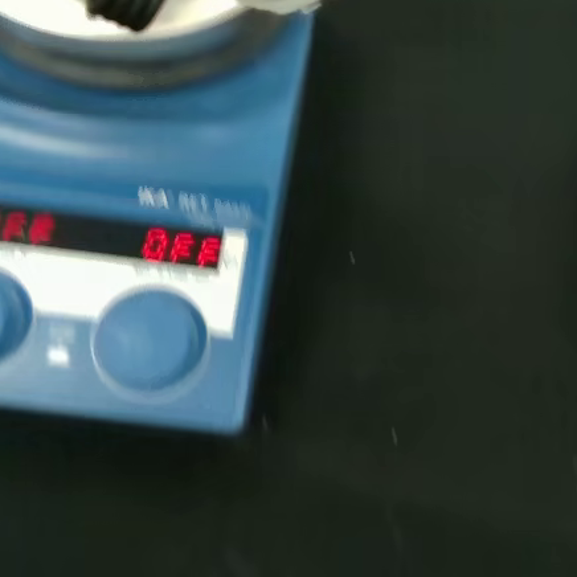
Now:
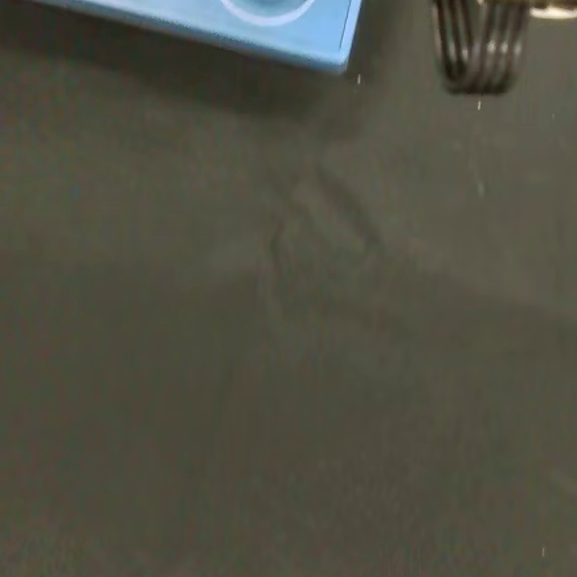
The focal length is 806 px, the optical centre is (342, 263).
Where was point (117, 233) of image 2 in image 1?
out of view
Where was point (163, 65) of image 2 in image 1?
[58, 438]
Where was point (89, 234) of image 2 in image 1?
out of view
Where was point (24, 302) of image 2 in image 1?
out of view
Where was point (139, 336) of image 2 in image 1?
out of view
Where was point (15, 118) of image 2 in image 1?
out of view
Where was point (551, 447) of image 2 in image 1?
out of view
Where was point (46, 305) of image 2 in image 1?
out of view
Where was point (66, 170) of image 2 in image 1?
out of view
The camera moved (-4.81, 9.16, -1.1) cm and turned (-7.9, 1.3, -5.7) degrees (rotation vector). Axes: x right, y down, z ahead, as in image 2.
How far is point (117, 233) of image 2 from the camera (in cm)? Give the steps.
Same point in image 1: out of view, so can't triangulate
Estimated depth: about 29.6 cm
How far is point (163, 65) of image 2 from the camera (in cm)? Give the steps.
Same point in image 1: (58, 438)
Lens distortion: small
Without the rotation = (58, 438) rotated by (7.9, -1.3, 5.7) degrees = (32, 296)
Parallax in y = 296 - 65 = 231 px
Pixels from centre = 296 - 263 = 33 px
Depth = (focal length * move down - pixels from centre * move ahead) / parallax = (806 * 9.16 - 33 * (-1.1)) / 231 = (7382.96 - (-36.3)) / 231 = 7419.26 / 231 = 32.1 cm
